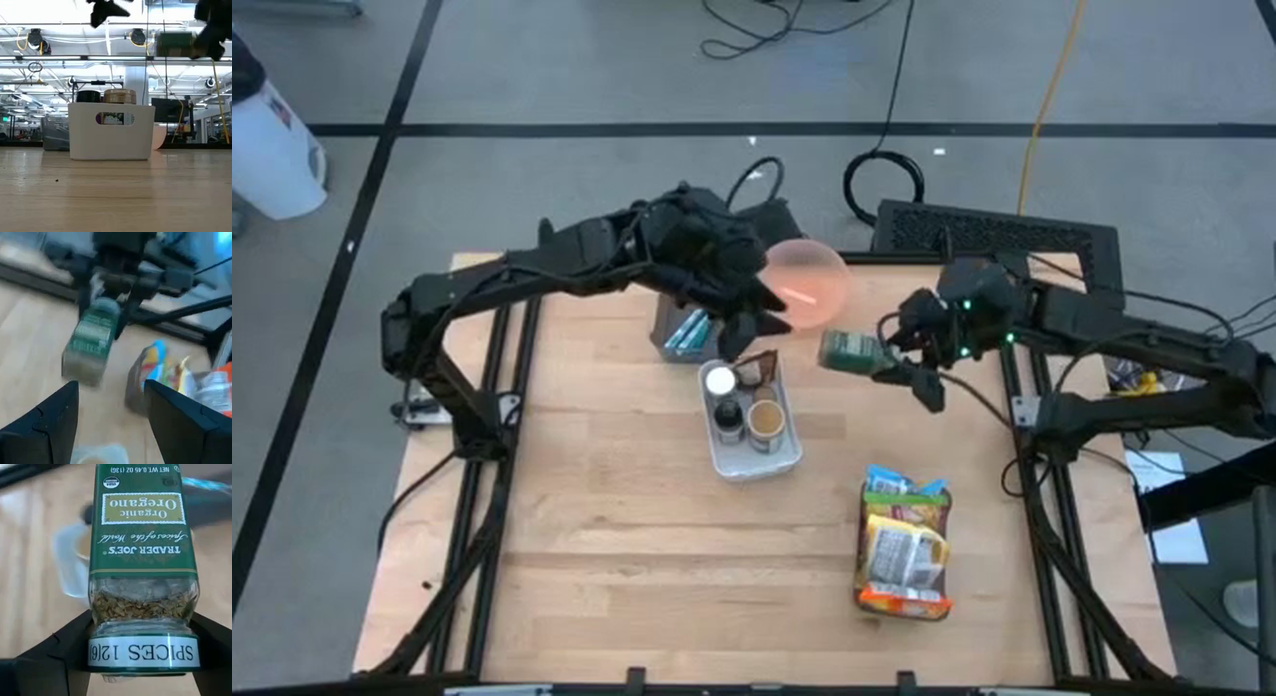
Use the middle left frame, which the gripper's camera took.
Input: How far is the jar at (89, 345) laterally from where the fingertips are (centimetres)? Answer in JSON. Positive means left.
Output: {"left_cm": 1.2}
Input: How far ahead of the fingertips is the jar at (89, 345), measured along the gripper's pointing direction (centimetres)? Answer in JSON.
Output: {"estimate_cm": 9.6}
